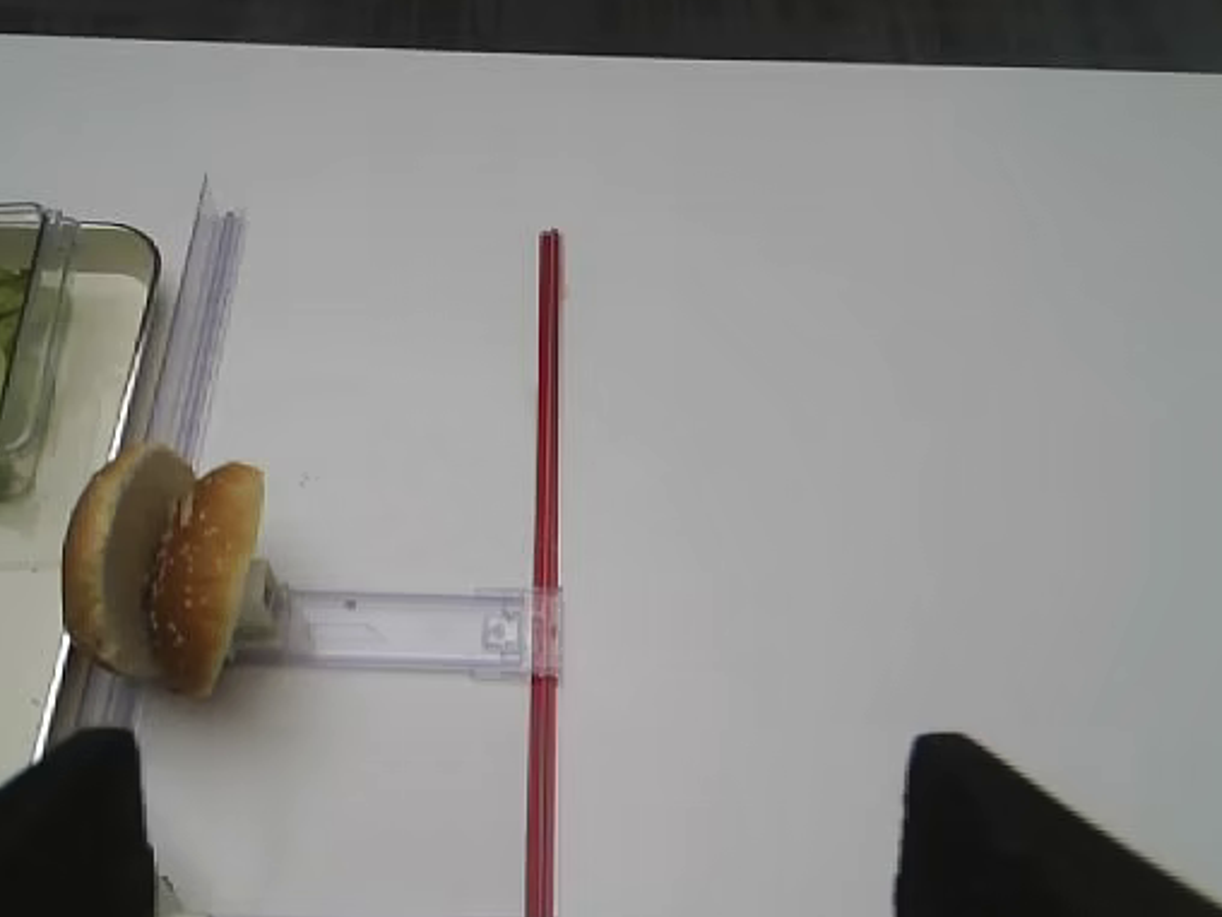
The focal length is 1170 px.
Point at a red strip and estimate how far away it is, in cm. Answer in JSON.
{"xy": [544, 684], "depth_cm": 47.5}
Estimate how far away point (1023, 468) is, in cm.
53.6
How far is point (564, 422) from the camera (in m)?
0.543
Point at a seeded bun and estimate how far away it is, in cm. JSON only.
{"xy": [212, 533], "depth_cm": 41.1}
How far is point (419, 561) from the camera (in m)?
0.503
